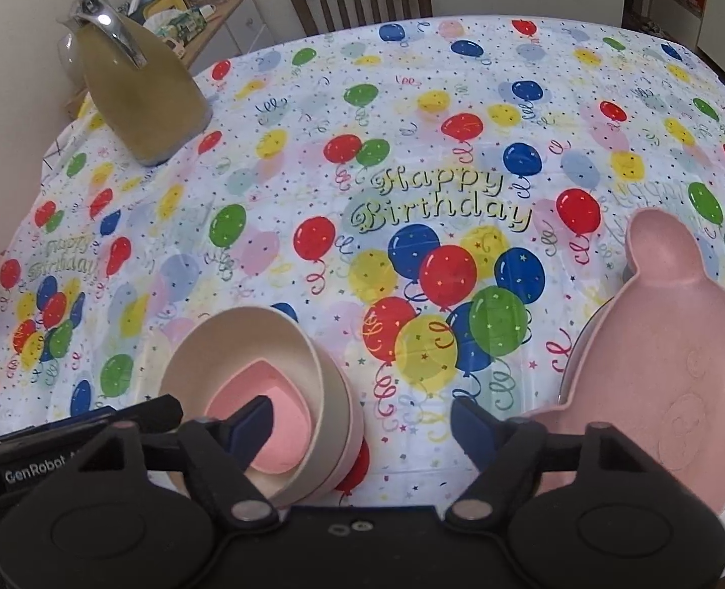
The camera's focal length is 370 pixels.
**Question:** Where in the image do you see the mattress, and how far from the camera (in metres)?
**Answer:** not visible

**Question:** Is a balloon-print birthday cloth visible? Write 1 for yes and 0 for no.
**Answer:** 1

**Question:** Where in the image do you see a gold jug, and how far from the camera (in metres)?
**Answer:** (139, 93), 0.376 meters

**Question:** Depth reading at pixel (262, 386)? (in metres) Number only.
**Answer:** 0.217

